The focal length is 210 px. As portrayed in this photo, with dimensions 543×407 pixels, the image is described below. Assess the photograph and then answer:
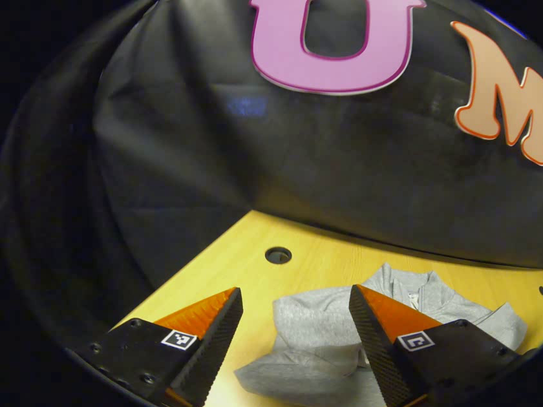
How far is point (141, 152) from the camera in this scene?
0.40 metres

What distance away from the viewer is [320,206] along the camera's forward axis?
391mm

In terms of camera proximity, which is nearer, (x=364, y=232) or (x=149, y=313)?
(x=149, y=313)

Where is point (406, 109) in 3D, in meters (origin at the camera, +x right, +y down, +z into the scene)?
(0.191, -0.159, 0.224)

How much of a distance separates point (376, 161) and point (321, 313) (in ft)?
0.90

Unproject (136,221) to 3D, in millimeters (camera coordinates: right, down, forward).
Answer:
(-384, 55, 495)

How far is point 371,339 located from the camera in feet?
0.27

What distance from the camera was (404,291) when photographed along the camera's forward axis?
0.27m

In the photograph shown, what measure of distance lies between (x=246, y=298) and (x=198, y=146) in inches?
13.23

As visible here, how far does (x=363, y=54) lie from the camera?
19.6 centimetres

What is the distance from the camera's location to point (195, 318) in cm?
9.9

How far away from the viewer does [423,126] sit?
0.752 feet

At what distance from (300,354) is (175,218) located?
448 millimetres

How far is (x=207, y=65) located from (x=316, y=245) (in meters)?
0.46

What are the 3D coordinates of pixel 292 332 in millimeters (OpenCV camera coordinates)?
(20, 183, 212)

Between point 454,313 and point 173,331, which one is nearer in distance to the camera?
point 173,331

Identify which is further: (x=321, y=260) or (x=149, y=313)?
(x=321, y=260)

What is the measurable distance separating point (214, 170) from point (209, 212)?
12.6 centimetres

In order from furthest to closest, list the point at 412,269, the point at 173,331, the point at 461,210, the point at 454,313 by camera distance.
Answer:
the point at 412,269 → the point at 461,210 → the point at 454,313 → the point at 173,331

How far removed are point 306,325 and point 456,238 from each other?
0.36 metres

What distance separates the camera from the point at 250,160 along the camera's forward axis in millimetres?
385

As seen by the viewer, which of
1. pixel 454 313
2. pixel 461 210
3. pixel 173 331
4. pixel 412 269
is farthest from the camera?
pixel 412 269

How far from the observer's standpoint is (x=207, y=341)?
78 millimetres
